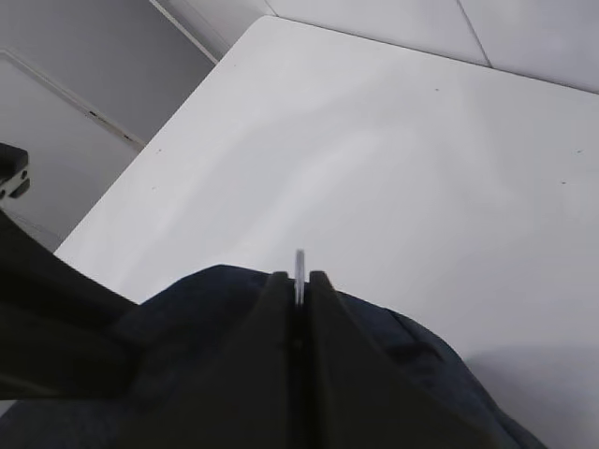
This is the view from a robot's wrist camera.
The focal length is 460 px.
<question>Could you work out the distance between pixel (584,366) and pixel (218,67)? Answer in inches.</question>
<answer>The distance from pixel (584,366) to pixel (218,67) is 24.4 in.</answer>
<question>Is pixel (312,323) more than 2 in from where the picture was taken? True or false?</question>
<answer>True.</answer>
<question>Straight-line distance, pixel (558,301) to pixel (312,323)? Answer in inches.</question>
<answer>distance from pixel (558,301) to pixel (312,323) is roughly 8.2 in</answer>
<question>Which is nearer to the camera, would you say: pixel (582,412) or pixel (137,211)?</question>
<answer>Comparing pixel (582,412) with pixel (137,211), the nearer to the camera is pixel (582,412).</answer>
